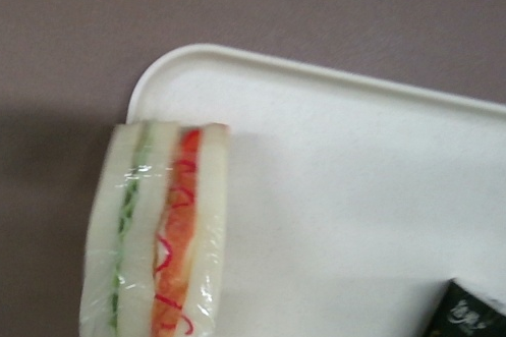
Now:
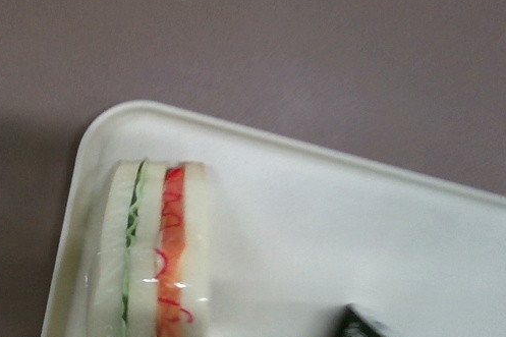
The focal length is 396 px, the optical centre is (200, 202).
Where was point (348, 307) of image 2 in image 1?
[453, 283]
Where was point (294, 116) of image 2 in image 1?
[381, 52]
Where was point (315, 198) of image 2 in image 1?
[408, 151]
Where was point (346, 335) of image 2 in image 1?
[455, 316]
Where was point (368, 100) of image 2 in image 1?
[477, 24]
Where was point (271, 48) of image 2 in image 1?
out of view
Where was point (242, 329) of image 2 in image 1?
[322, 308]
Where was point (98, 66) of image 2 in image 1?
[147, 8]
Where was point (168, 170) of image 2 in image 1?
moved
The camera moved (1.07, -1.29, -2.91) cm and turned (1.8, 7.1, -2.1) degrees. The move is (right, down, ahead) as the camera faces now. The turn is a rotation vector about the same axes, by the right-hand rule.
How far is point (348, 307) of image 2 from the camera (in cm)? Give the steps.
In image 1: (453, 283)
Lens distortion: small
Corrected for the turn = (453, 283) rotated by (-1.8, -7.1, 2.1) degrees = (387, 298)
Parallax in x = 387 - 348 = 39 px
Pixels from centre = 387 - 200 = 187 px
Depth = (focal length × move right - pixels from centre × move ahead) / parallax = (396 × 1.07 - 187 × (-2.91)) / 39 = (423.72 - (-544.17)) / 39 = 967.89 / 39 = 24.8 cm
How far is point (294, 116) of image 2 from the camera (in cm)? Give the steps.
In image 1: (381, 52)
Lens distortion: small
Corrected for the turn = (381, 52) rotated by (-1.8, -7.1, 2.1) degrees = (328, 78)
Parallax in y = 78 - 116 = -38 px
Pixels from centre = 78 - 202 = -124 px
Depth = (focal length × move down - pixels from centre × move ahead) / parallax = (396 × (-1.29) - (-124) × (-2.91)) / (-38) = (-510.84 - 360.84) / (-38) = -871.68 / (-38) = 22.9 cm
